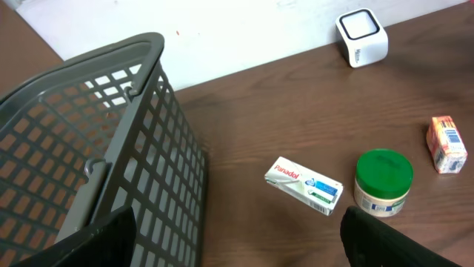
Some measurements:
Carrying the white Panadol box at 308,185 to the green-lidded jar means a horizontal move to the right in the frame.
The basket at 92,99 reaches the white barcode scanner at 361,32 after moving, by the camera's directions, 55.0 centimeters to the right, 17.3 centimeters up and 11.7 centimeters forward.
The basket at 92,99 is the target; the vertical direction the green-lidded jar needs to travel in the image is up.
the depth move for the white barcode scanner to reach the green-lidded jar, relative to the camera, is closer
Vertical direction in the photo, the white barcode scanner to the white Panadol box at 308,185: down.
